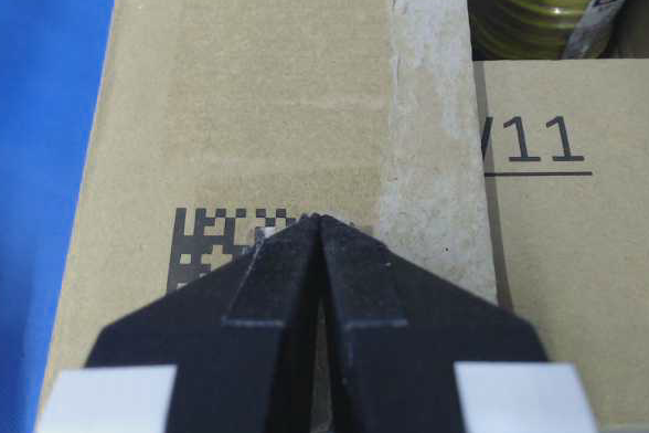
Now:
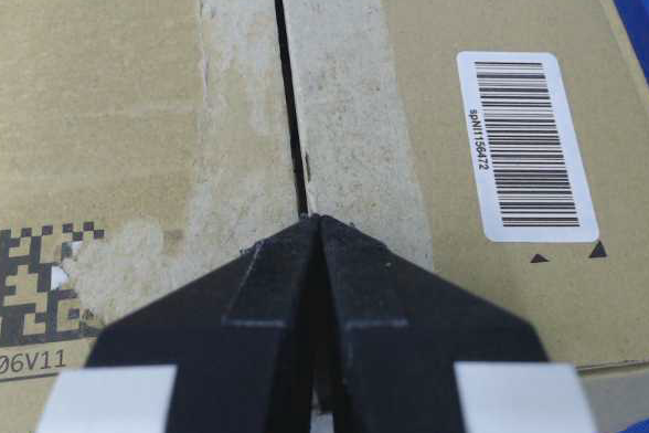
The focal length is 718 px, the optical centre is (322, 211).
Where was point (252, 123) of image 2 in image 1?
[443, 124]
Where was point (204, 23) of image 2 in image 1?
[396, 18]
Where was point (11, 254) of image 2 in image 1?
[206, 233]
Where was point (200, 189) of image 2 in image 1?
[390, 187]
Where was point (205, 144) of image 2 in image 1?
[396, 142]
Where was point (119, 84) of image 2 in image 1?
[311, 73]
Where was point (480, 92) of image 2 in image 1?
moved
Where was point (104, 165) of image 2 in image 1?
[296, 153]
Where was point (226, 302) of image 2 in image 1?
on the gripper
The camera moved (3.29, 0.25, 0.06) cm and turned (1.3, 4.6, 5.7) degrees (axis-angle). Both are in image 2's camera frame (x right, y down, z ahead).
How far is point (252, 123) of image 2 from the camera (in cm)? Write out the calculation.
Match in image 1: (443, 124)
Lens distortion: small
Corrected for the turn = (443, 124) rotated by (-1.3, -4.6, -5.7) degrees = (376, 133)
Parallax in x = 376 − 252 = 124 px
Pixels from centre = 376 − 322 = 54 px
Depth = (focal length × move right − pixels from centre × move ahead) / parallax = (718 × 3.29 − 54 × 0.06) / 124 = (2362.22 − 3.24) / 124 = 2358.98 / 124 = 19.0 cm
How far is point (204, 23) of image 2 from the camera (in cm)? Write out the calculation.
Match in image 1: (396, 18)
Lens distortion: small
Corrected for the turn = (396, 18) rotated by (-1.3, -4.6, -5.7) degrees = (319, 33)
Parallax in x = 319 − 204 = 115 px
Pixels from centre = 319 − 322 = -3 px
Depth = (focal length × move right − pixels from centre × move ahead) / parallax = (718 × 3.29 − (-3) × 0.06) / 115 = (2362.22 − (-0.18)) / 115 = 2362.4 / 115 = 20.5 cm
